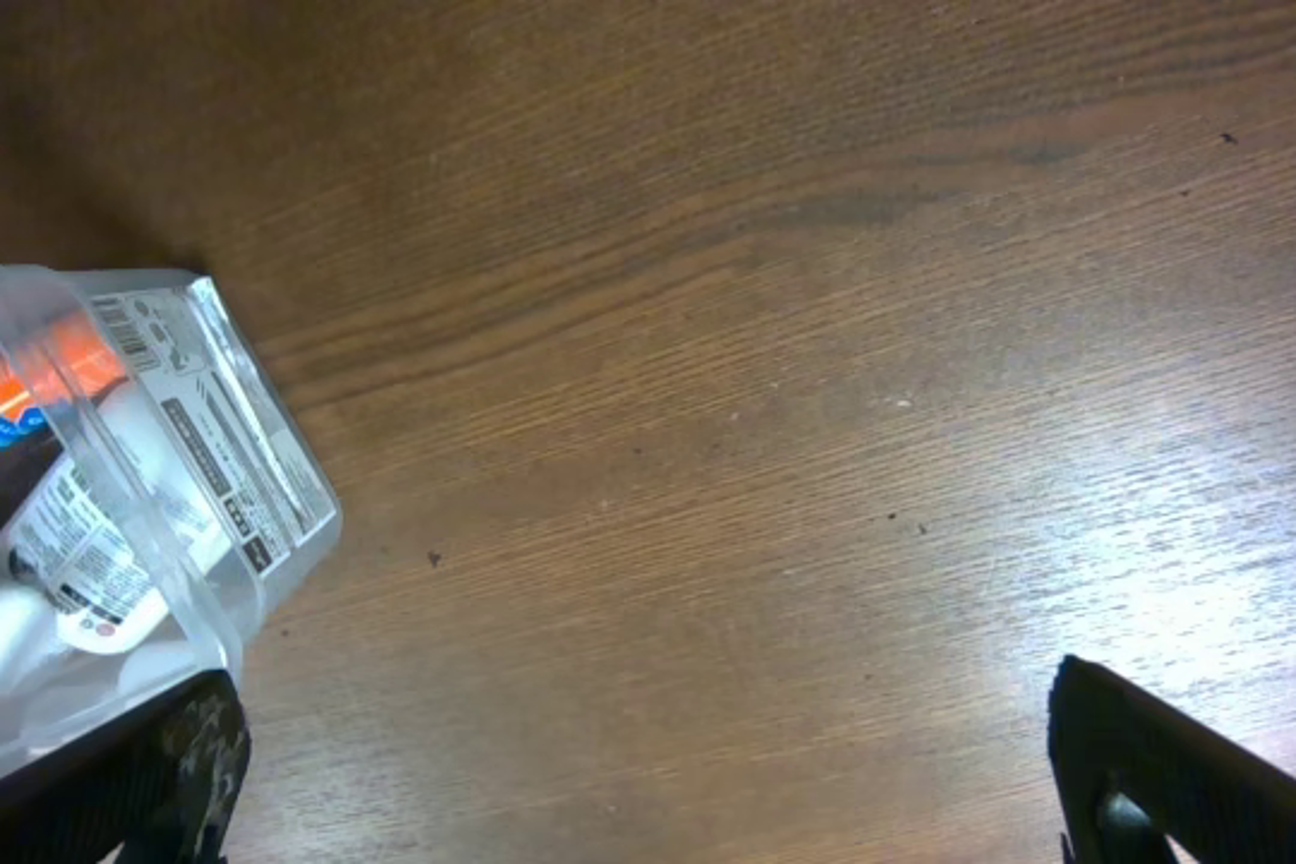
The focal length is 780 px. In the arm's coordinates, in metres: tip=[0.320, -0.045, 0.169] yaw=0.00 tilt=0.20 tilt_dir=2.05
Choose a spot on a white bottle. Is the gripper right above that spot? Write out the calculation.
White bottle: pixel (61, 550)
Spot straight below the gripper: (669, 401)
Offset right in the picture: about -0.207 m
Offset up in the picture: about -0.049 m
Picture right, in the arm's axes = (cos(yaw), sin(yaw)) = (cos(0.00), sin(0.00)) = (1.000, 0.000)
Picture up, in the arm's axes = (-sin(yaw), cos(yaw)) = (0.000, 1.000)
Move = offset right * picture right + offset up * picture up = -0.207 * (1.000, 0.000) + (-0.049) * (0.000, 1.000) = (-0.207, -0.049) m
Target = tip + move = (0.320, -0.045) + (-0.207, -0.049) = (0.113, -0.094) m
Length of the move = sqrt((-0.207)^2 + (-0.049)^2) = 0.213 m
Lined up (within 0.02 m)? 0.213 >= 0.02, so no
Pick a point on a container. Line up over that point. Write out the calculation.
Container: pixel (200, 375)
Spot straight below the gripper: (669, 401)
Offset right in the picture: about -0.143 m
Offset up in the picture: about 0.014 m
Picture right, in the arm's axes = (cos(yaw), sin(yaw)) = (cos(0.00), sin(0.00)) = (1.000, 0.000)
Picture up, in the arm's axes = (-sin(yaw), cos(yaw)) = (0.000, 1.000)
Move = offset right * picture right + offset up * picture up = -0.143 * (1.000, 0.000) + 0.014 * (0.000, 1.000) = (-0.143, 0.014) m
Target = tip + move = (0.320, -0.045) + (-0.143, 0.014) = (0.177, -0.031) m
Length of the move = sqrt((-0.143)^2 + 0.014^2) = 0.144 m
Lined up already (within 0.02 m)? 0.144 >= 0.02, so no
